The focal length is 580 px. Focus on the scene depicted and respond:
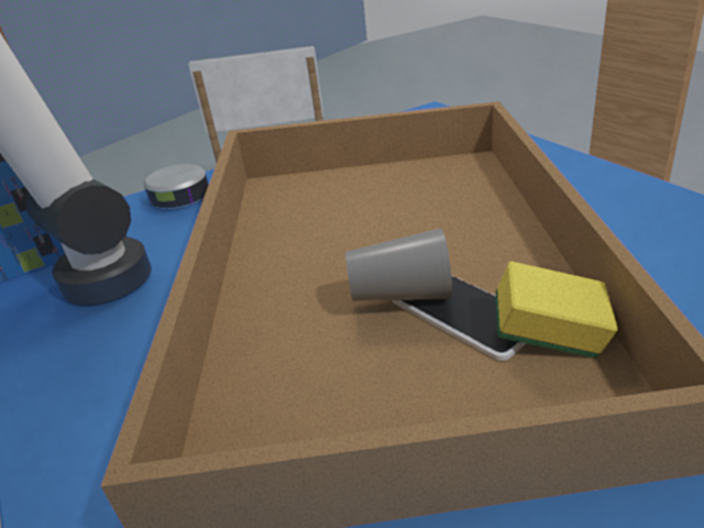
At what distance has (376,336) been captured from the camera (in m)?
0.547

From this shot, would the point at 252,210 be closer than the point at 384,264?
No

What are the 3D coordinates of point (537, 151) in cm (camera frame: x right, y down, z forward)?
(22.3, -13.6, 68.6)

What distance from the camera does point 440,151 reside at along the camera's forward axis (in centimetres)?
87.5

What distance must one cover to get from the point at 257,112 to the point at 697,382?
189.8cm

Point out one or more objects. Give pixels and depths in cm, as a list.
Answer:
- cup (402, 268): 53.1 cm
- can (176, 186): 81.0 cm
- sponge (553, 310): 46.4 cm

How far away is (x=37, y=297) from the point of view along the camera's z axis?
676mm

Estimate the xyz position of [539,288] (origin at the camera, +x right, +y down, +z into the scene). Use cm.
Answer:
(15.9, 2.1, 48.2)

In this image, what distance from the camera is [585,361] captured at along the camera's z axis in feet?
1.594

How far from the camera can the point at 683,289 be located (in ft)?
1.818

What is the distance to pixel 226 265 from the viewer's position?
2.229 feet

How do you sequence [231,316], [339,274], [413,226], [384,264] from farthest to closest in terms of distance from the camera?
1. [413,226]
2. [339,274]
3. [231,316]
4. [384,264]

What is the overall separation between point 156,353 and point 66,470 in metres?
0.117

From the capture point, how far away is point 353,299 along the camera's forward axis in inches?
21.75

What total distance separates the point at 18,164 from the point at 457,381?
452mm

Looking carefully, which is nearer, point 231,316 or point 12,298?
point 231,316

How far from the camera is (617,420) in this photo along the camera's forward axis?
0.351m

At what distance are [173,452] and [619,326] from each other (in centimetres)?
38.1
